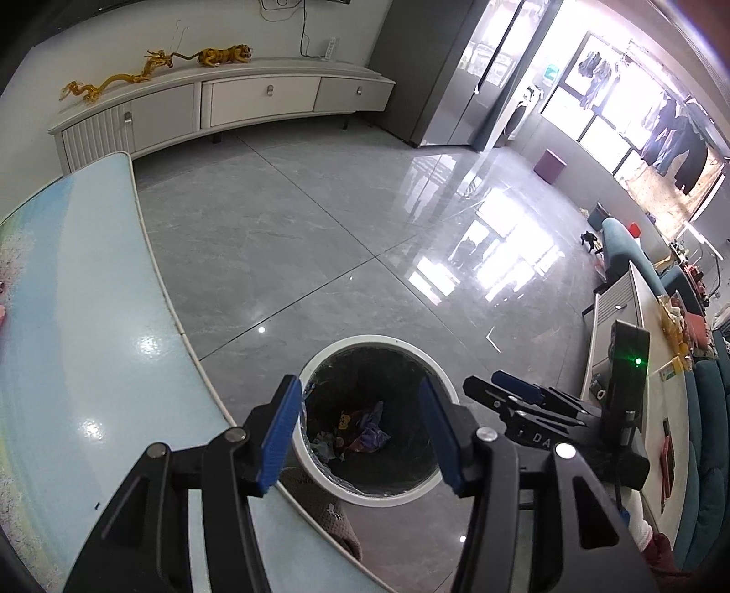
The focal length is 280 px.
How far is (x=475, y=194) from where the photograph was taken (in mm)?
1487

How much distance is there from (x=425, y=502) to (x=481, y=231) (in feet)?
3.87

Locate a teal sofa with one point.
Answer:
(707, 411)

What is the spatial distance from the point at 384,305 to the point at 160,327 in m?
0.69

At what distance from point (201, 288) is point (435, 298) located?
2.320ft

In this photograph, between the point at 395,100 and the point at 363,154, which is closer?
the point at 363,154

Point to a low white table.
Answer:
(657, 402)

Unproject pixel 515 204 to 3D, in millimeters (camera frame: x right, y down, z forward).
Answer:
(1086, -728, 1661)

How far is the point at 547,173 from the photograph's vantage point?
8.532 ft

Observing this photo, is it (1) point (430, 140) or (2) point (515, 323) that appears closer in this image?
(2) point (515, 323)

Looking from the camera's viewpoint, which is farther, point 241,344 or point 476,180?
point 476,180

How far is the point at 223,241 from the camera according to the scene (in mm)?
768

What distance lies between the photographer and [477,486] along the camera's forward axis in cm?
6.1

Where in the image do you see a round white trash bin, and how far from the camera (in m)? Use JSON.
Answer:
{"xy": [320, 358], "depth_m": 0.374}

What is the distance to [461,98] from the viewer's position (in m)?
1.37

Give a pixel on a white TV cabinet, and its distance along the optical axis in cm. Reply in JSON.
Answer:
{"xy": [219, 105], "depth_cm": 83.4}

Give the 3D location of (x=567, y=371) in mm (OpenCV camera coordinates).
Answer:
(863, 267, 914)

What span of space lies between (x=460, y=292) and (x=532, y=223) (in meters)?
1.17

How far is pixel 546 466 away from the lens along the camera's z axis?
0.06 meters

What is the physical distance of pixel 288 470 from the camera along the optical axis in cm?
47.5

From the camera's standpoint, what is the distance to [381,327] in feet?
2.51

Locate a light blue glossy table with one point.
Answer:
(82, 329)
